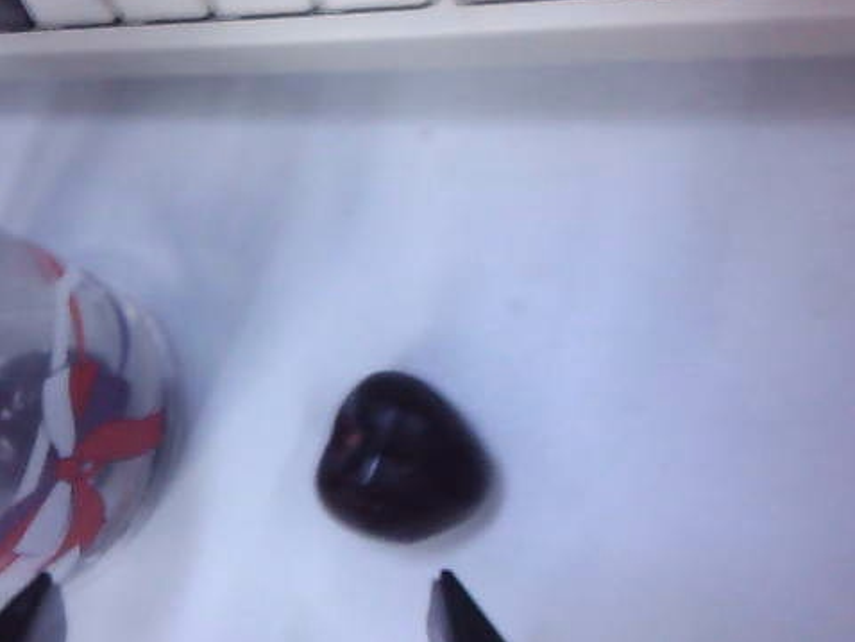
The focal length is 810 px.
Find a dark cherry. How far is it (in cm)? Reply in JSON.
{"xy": [403, 473], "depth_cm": 14.0}
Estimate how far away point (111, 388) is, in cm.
15.7
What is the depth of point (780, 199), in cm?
15.0
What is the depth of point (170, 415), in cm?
18.0
